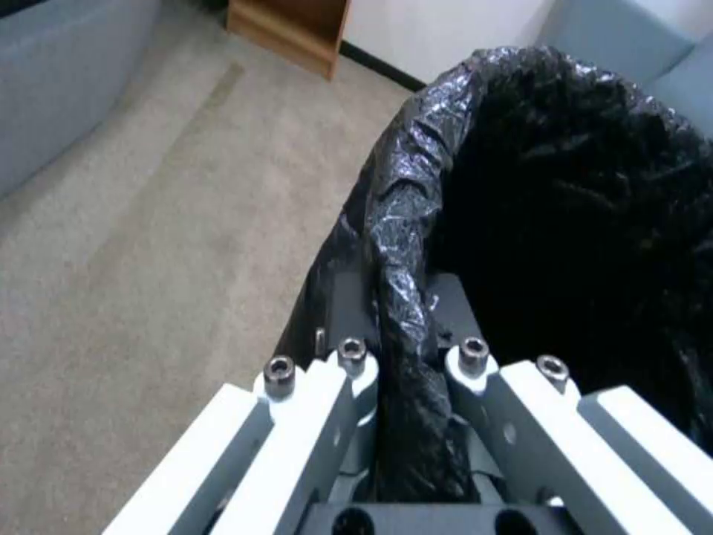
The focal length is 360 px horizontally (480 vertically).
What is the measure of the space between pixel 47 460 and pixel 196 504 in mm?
460

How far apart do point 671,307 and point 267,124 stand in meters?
0.94

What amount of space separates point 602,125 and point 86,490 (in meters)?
0.51

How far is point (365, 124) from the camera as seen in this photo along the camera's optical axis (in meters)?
1.25

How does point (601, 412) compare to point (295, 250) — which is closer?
point (601, 412)

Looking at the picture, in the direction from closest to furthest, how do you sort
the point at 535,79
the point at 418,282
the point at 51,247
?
the point at 418,282 < the point at 535,79 < the point at 51,247

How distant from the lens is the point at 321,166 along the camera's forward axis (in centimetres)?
97.3

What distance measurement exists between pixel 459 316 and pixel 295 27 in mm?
1469

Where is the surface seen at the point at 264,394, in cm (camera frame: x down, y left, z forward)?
(2.2, 2.2, 8.4)

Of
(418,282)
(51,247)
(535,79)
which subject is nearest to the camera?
(418,282)

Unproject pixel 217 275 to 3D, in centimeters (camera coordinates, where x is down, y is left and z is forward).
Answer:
(1.1, 24.1, 61.7)

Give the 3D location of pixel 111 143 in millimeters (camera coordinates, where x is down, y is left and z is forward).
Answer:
(-181, 488, 705)

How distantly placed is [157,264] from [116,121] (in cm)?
33.5

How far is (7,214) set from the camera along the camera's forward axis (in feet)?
1.74

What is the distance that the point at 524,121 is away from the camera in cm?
16.9

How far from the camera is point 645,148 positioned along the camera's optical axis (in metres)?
0.18

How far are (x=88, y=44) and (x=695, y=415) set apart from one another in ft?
2.88

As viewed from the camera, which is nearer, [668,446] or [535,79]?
[668,446]

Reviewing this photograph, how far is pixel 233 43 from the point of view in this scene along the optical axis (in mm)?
1223

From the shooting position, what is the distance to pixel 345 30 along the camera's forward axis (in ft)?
5.17

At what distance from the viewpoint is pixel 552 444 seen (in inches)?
2.54

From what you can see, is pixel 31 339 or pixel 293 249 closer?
pixel 31 339

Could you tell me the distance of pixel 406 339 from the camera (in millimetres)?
94
